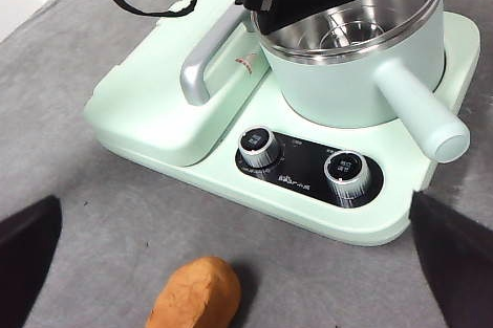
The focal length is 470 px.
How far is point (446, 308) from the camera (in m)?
0.106
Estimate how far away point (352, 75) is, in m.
0.363
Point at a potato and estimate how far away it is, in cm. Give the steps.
Pixel: (193, 304)
Edge pixels: (161, 292), (226, 325)
Span in pixels = √((226 − 161)² + (325 − 292)²) = 73 px
Actual span ≈ 5.8 cm
Distance = focal length × actual span / span in pixels = 470 × 5.8 / 73 = 37.3 cm
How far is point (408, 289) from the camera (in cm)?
36.0
